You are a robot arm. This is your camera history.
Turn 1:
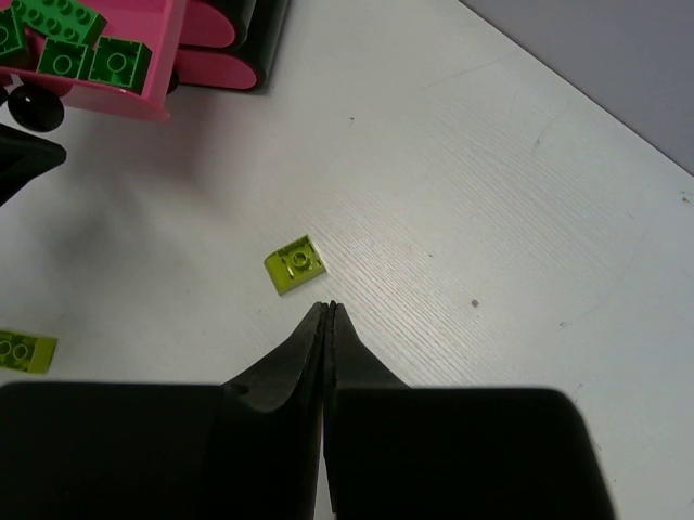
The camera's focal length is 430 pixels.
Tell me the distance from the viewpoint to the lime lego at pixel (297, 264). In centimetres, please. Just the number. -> 37.1
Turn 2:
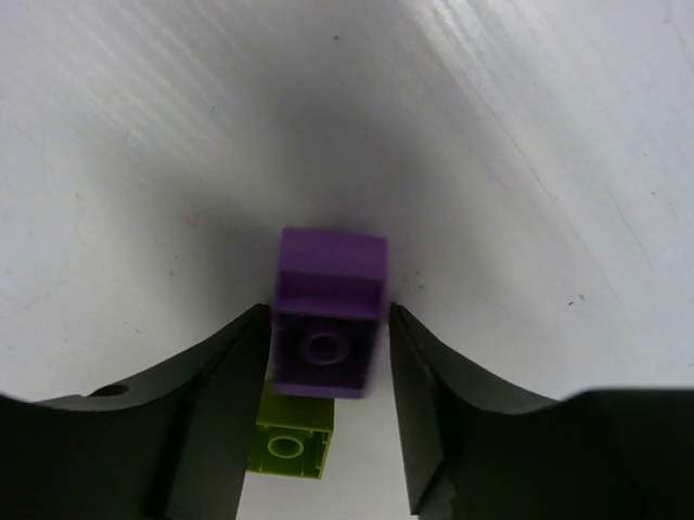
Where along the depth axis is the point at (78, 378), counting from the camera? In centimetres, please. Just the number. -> 16.6
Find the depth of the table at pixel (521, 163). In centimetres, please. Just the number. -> 11.9
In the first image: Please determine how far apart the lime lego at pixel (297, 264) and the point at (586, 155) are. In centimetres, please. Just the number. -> 27.9
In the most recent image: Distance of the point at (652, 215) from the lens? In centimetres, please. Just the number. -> 12.8
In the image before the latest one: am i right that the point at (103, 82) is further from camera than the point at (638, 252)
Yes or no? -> No
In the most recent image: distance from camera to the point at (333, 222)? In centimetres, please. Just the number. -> 12.9
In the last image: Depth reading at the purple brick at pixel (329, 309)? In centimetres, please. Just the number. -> 12.3
